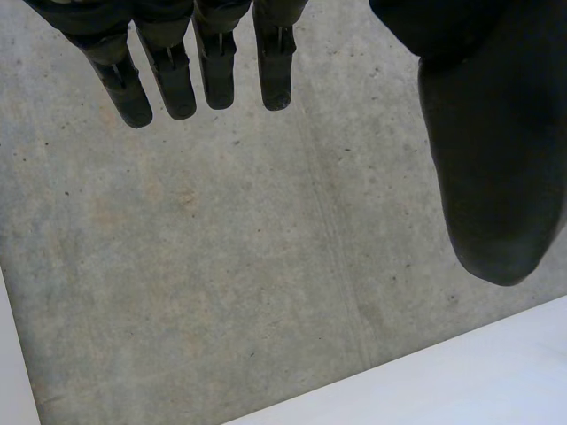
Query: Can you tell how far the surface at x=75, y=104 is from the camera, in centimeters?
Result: It's 61.3 centimeters away.
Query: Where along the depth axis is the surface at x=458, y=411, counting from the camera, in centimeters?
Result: The surface at x=458, y=411 sits about 48.3 centimeters away.
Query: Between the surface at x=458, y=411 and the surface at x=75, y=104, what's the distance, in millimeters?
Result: Approximately 787 millimeters.
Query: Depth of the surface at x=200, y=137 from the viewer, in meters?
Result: About 0.648 meters from the camera.
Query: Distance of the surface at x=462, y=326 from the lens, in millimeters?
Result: About 714 millimeters from the camera.
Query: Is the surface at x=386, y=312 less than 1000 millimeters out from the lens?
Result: yes
